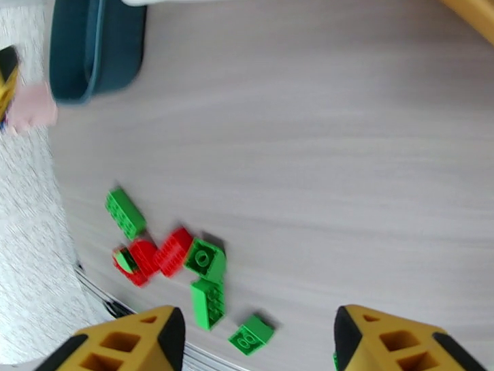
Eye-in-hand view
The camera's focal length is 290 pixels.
Relative to the gripper, where exactly is the dark teal tray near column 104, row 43: left/right, above/below, ahead/behind?
(a) left by 14.5 cm; up by 9.9 cm; forward by 17.7 cm
(b) right by 14.5 cm; down by 9.9 cm; forward by 17.7 cm
(c) right by 14.5 cm; up by 9.9 cm; forward by 17.7 cm
(d) left by 14.5 cm; down by 9.9 cm; forward by 17.7 cm
(a) left by 14.5 cm; up by 9.9 cm; forward by 17.7 cm
My fingers vs the long green lego near column 126, row 216: how far apart, left to right?
(a) left by 17.2 cm
(b) right by 17.2 cm
(a) left by 17.2 cm
how far till the fingertips are even with the long green lego near column 126, row 216
(a) 14.2 cm
(b) 20.8 cm
(b) 20.8 cm
